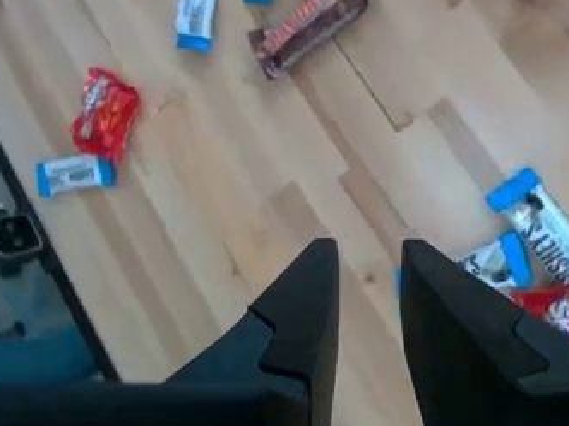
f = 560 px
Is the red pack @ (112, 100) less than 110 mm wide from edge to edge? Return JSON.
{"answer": true}
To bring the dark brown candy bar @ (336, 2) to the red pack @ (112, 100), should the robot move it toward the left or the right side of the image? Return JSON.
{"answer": "left"}
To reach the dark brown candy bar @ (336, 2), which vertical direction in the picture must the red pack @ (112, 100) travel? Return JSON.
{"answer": "up"}
